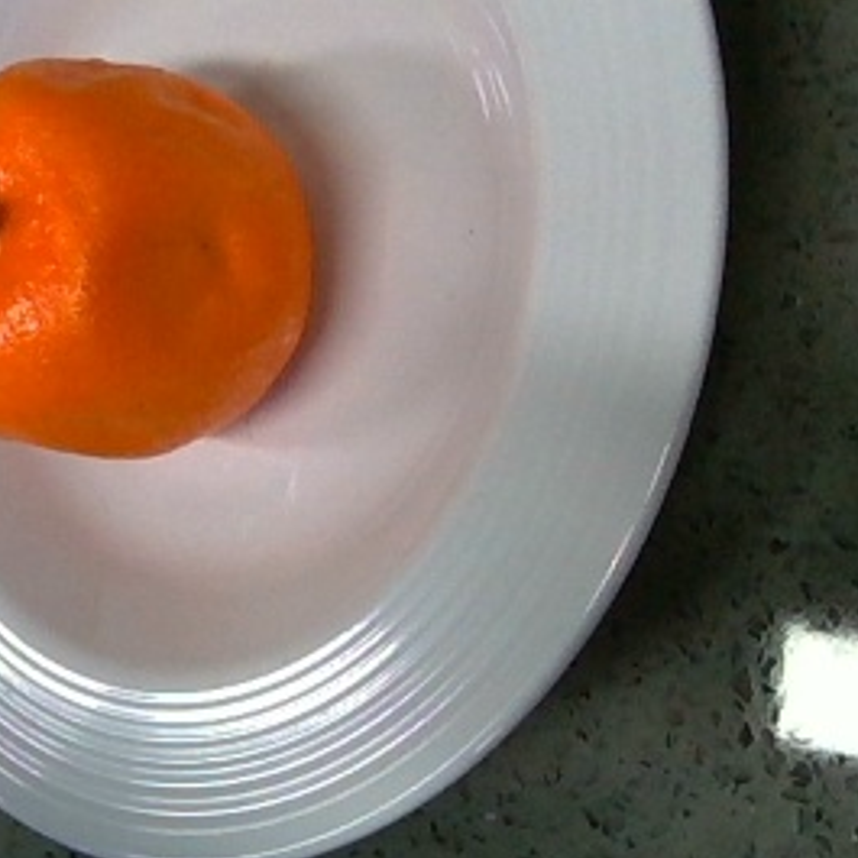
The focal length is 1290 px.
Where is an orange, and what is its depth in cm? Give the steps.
Pixel: (111, 273)
Edge pixels: (75, 452), (152, 68)
Size in pixels = √((152 - 75)² + (452 - 68)²) = 392 px
Real size ≈ 6.7 cm
Distance = focal length · real size / size in pixels = 1290 · 6.7 / 392 = 22.0 cm
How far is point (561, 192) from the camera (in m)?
0.184
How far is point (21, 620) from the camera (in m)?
0.245
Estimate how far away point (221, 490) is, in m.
0.245
